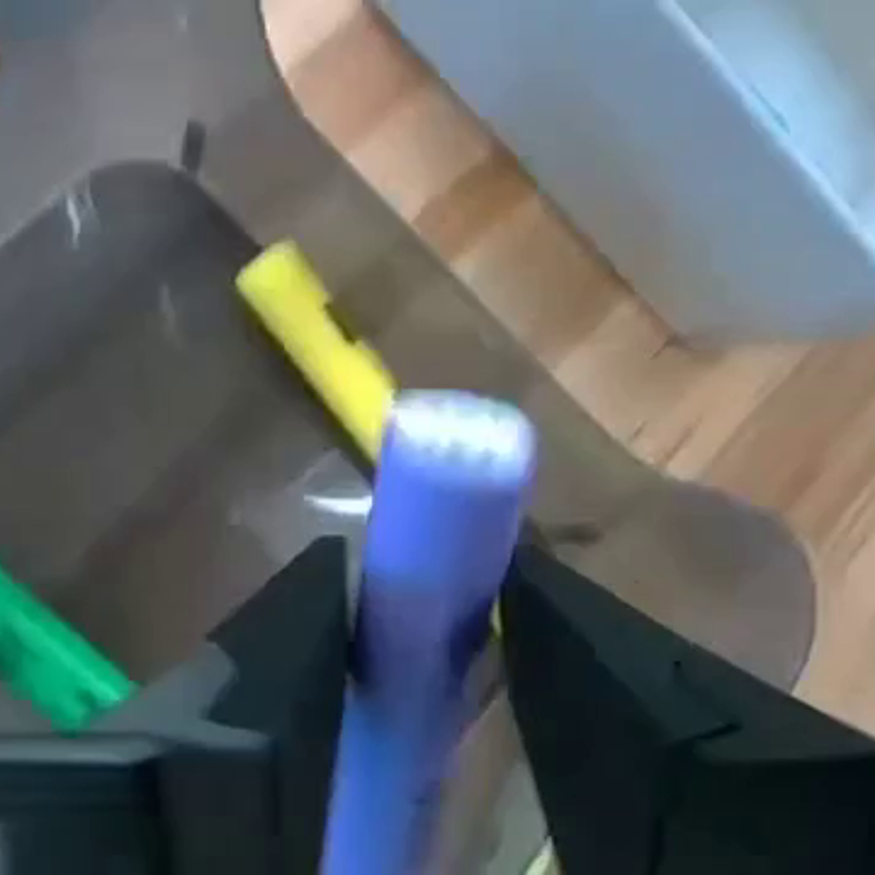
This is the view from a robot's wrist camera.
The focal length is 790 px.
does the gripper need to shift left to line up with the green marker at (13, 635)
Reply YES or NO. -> YES
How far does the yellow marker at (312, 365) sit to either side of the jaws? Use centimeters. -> left 2.4 cm
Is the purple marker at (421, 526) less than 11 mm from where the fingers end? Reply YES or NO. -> NO
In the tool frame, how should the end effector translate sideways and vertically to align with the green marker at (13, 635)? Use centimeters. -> left 8.8 cm; down 4.2 cm
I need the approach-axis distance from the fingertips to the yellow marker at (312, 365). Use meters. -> about 0.095 m
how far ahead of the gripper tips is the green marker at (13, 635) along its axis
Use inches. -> about 1.9 in
